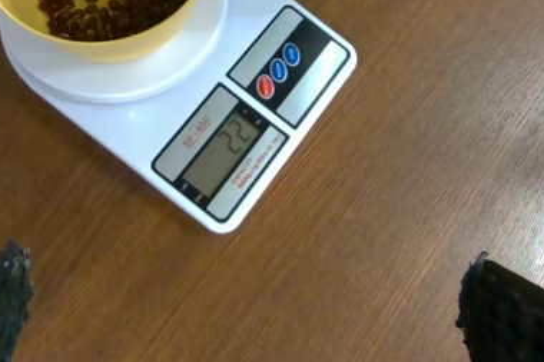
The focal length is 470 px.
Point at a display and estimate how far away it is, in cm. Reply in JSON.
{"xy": [212, 166], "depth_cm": 27.9}
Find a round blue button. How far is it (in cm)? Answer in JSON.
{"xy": [291, 52], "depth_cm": 30.6}
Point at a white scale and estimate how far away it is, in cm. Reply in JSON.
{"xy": [202, 110], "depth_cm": 28.6}
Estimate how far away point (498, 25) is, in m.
0.35
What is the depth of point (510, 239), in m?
0.29
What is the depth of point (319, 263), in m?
0.28
